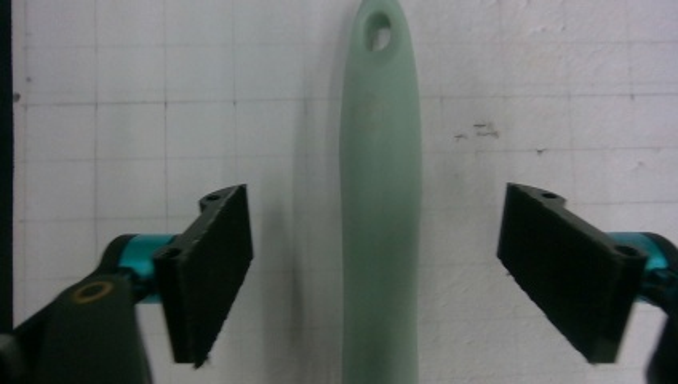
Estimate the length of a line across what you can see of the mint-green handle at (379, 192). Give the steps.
Actual size ~ 2.3 cm
Opposite edges: (342, 192), (419, 192)
Apparent size = 419 - 342 = 77 px
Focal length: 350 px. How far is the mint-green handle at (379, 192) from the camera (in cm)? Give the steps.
Distance from the camera = focal length * actual size / apparent size = 350 * 2.3 / 77 = 10.5 cm
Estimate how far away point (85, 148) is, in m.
0.119
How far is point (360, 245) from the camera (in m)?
0.098
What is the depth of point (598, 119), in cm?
12.5
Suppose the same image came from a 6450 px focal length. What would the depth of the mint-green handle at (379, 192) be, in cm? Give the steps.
Distance from the camera = focal length * actual size / apparent size = 6450 * 2.3 / 77 = 192.7 cm
